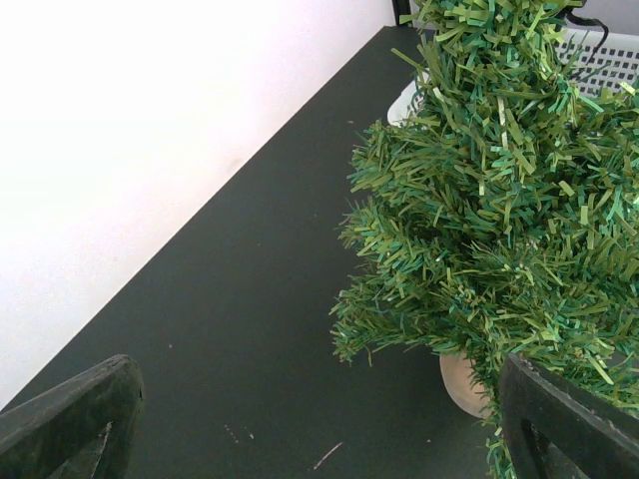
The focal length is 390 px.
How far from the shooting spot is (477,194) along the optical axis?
0.177 metres

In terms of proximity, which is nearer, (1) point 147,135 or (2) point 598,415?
(2) point 598,415

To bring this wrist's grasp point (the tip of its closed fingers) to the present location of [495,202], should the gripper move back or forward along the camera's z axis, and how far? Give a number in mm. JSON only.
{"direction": "forward", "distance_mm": 66}

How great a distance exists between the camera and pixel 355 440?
17.51 inches

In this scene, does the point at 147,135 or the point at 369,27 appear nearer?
the point at 147,135

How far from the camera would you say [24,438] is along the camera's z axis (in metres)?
0.059

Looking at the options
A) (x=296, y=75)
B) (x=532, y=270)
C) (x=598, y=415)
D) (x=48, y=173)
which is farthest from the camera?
(x=296, y=75)

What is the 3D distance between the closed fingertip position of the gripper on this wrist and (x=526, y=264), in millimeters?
109

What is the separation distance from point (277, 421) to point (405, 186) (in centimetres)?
38.5

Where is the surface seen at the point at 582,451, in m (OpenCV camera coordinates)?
(0.044, 0.035, 0.065)

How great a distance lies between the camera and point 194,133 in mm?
696

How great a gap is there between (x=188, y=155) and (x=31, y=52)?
0.264m

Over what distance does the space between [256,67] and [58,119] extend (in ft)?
1.133

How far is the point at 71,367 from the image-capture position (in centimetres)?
64.6

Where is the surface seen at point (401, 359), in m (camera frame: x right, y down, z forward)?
(0.099, 0.144, 0.479)

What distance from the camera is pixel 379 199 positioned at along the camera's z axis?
227 millimetres

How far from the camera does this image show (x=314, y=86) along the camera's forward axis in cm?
84.9

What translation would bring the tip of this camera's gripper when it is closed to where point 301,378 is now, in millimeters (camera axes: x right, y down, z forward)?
(-26, 144, 412)

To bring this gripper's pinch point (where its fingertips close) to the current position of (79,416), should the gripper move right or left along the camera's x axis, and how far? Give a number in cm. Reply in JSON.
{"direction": "left", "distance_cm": 4.5}

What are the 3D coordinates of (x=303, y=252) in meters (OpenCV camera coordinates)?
(-0.028, 0.017, 0.623)

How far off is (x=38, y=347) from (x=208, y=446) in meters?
0.375

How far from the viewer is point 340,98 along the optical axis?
32.16 inches

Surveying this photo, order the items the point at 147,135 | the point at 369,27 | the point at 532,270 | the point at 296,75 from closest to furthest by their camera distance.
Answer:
the point at 532,270 < the point at 147,135 < the point at 296,75 < the point at 369,27

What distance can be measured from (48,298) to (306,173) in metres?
0.478

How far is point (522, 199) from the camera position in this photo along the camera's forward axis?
0.166 meters

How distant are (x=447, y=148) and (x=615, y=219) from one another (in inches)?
2.77

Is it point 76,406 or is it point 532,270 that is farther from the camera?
point 532,270
